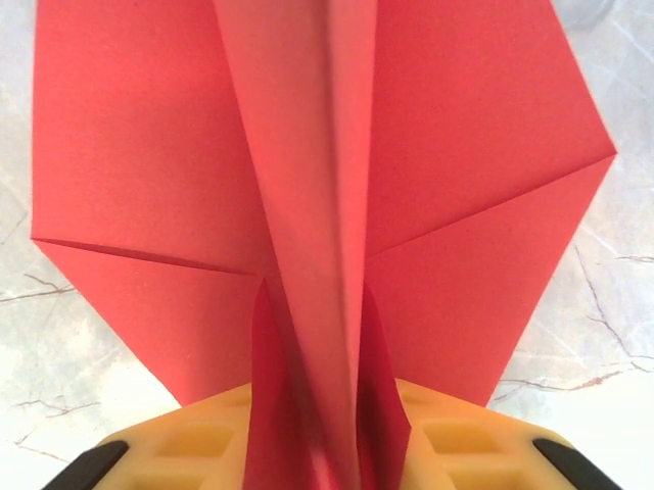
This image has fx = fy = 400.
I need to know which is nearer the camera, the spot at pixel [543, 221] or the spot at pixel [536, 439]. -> the spot at pixel [536, 439]
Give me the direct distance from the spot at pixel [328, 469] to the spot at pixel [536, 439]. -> 0.048 metres
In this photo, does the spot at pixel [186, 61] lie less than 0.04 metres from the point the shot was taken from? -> no
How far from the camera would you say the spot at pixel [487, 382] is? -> 0.095 metres
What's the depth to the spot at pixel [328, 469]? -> 0.092 metres
